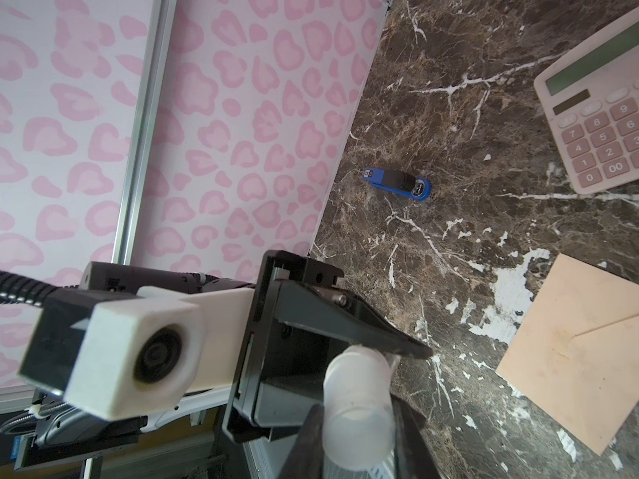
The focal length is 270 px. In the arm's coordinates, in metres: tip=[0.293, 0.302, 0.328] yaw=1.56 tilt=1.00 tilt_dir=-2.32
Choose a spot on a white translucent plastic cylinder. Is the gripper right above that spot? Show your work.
White translucent plastic cylinder: pixel (360, 426)
Spot straight below the gripper: (353, 393)
Offset right in the image: about 0.010 m
Offset up in the image: about -0.006 m
Image right, in the arm's axes = (cos(yaw), sin(yaw)) = (cos(1.56), sin(1.56)) = (0.011, 1.000)
Image up, in the arm's axes = (-sin(yaw), cos(yaw)) = (-1.000, 0.011)
Move = offset right * image right + offset up * image up = 0.010 * (0.011, 1.000) + (-0.006) * (-1.000, 0.011) = (0.006, 0.010) m
Target = tip + move = (0.293, 0.302) + (0.006, 0.010) = (0.299, 0.312) m
Length of the move = sqrt(0.006^2 + 0.010^2) = 0.012 m
Lined up (within 0.02 m)? 0.012 < 0.02, so yes
